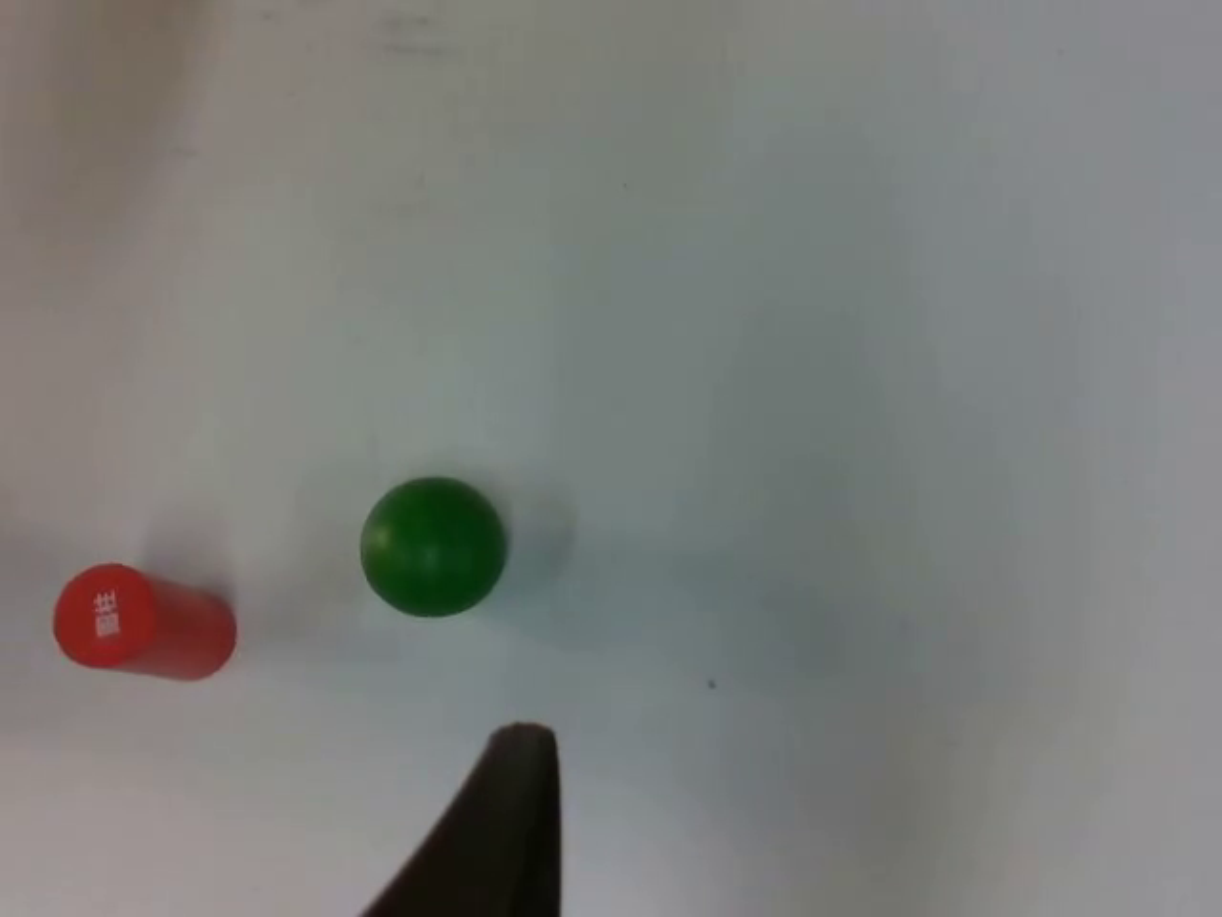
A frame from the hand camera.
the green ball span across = 1.7 inches.
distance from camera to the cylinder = 12.6 inches.
